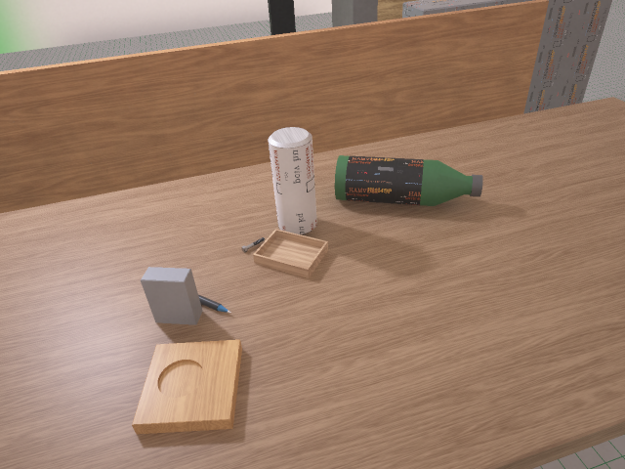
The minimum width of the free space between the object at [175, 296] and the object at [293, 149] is 159 mm.
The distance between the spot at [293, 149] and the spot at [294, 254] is 132 mm.
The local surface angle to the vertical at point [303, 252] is 90°.
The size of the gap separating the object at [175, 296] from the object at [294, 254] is 94 mm.
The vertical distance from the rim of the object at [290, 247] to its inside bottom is 11 mm.
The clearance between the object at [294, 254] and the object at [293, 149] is 7 mm.
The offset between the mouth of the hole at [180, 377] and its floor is 4 mm.
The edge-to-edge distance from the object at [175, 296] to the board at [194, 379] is 35 mm.
